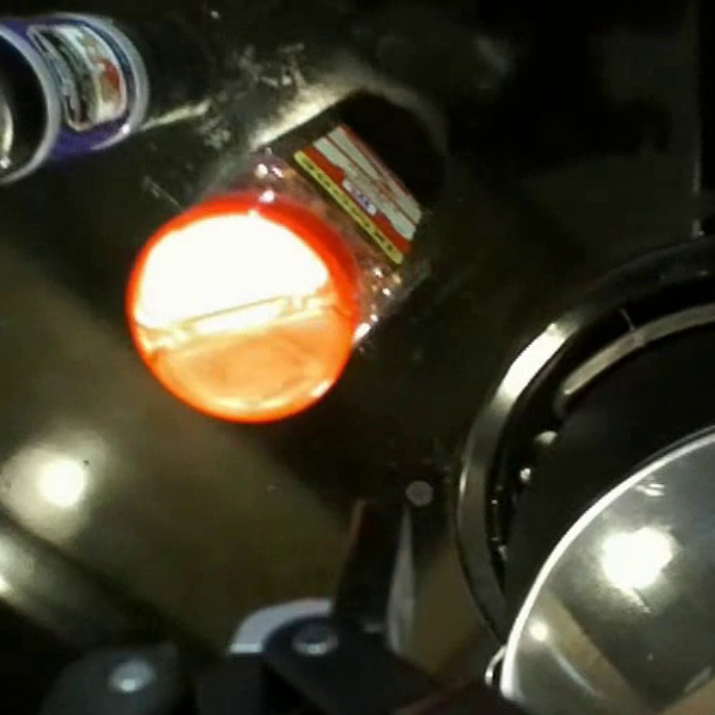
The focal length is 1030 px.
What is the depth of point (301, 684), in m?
0.108
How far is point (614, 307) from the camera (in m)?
0.400
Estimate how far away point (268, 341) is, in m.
0.257
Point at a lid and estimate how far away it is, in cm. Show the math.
Position in the image: (242, 294)
Opposite edges: (130, 285), (355, 330)
Apparent size = √((355 − 130)² + (330 − 285)²) = 229 px
Real size ≈ 5.5 cm
Distance from the camera = focal length × real size ÷ apparent size = 1030 × 5.5 ÷ 229 = 24.7 cm
